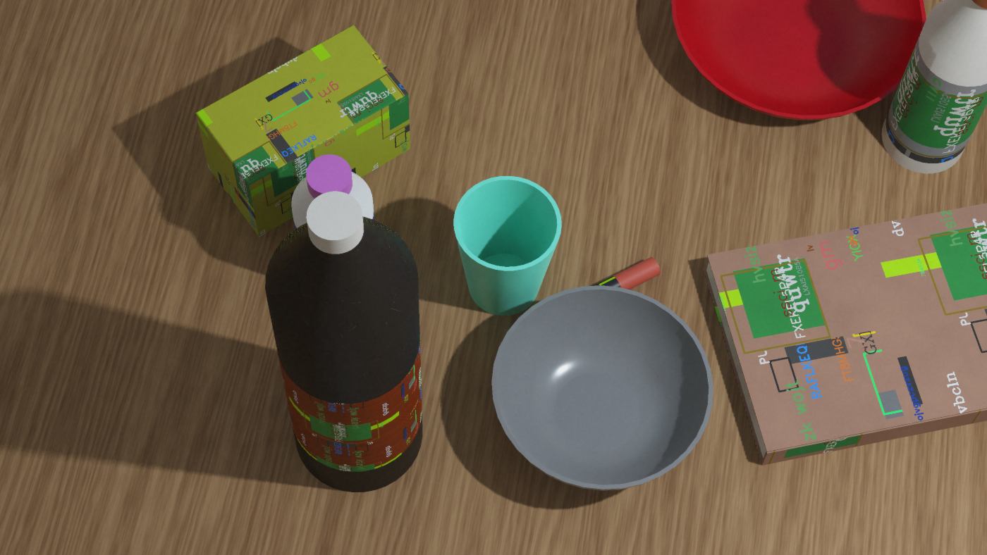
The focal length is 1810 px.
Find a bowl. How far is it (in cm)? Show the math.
Position in the image: (602, 387)
Edges: (506, 435), (697, 339)
Apparent span = √((697 - 506)² + (435 - 339)²) = 214 px
Physical span ≈ 14.6 cm
Depth = focal length · physical span / apparent span = 1810 · 14.6 / 214 = 123.5 cm
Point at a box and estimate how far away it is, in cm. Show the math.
Position in the image: (304, 125)
Edges: (217, 180), (394, 77)
Apparent span = √((394 - 217)² + (180 - 77)²) = 205 px
Physical span ≈ 15.0 cm
Depth = focal length · physical span / apparent span = 1810 · 15.0 / 205 = 132.4 cm
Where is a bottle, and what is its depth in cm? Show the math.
Position in the image: (348, 344)
Edges: (276, 344), (420, 339)
Apparent span = √((420 - 276)² + (344 - 339)²) = 144 px
Physical span ≈ 8.6 cm
Depth = focal length · physical span / apparent span = 1810 · 8.6 / 144 = 108.1 cm
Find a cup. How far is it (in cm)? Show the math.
Position in the image: (506, 239)
Edges: (460, 256), (560, 232)
Apparent span = √((560 - 460)² + (256 - 232)²) = 103 px
Physical span ≈ 7.2 cm
Depth = focal length · physical span / apparent span = 1810 · 7.2 / 103 = 126.5 cm
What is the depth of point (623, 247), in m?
1.318
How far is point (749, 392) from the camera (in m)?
1.242
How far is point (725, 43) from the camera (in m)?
1.394
